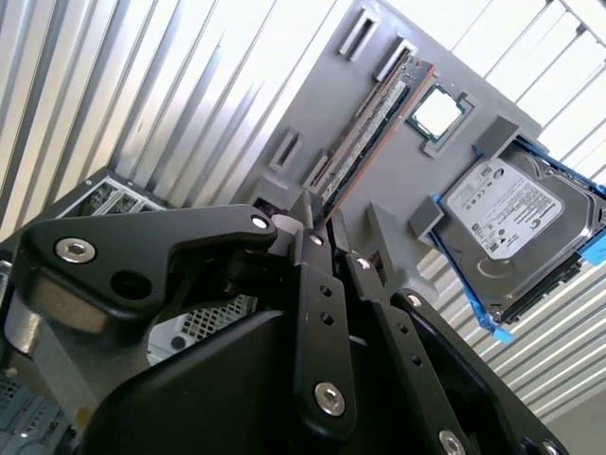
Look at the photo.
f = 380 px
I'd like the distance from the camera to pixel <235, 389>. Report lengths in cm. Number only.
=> 6.4
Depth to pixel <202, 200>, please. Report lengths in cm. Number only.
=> 37.8
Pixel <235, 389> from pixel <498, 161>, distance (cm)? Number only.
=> 32.1
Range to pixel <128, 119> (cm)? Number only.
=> 33.9
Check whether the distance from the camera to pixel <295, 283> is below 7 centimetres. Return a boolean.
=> false
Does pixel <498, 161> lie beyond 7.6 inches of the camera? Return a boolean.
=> true
